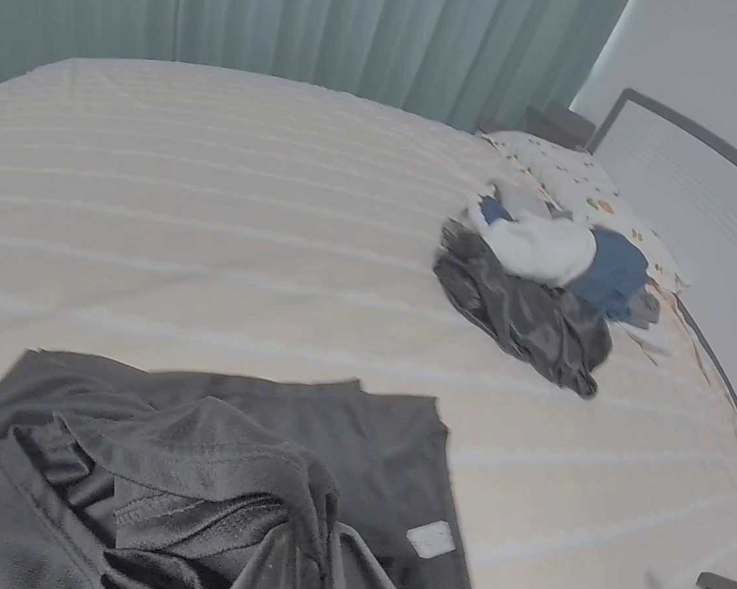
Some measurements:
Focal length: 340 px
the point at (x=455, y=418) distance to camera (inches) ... 10.9
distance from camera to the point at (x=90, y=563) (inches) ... 3.9
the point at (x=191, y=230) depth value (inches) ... 12.9
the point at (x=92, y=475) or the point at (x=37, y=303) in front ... point at (x=92, y=475)
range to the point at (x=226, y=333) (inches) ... 9.9
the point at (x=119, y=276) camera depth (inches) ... 10.0
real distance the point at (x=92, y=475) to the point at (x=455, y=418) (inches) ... 10.6
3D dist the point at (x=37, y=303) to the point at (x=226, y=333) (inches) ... 6.7
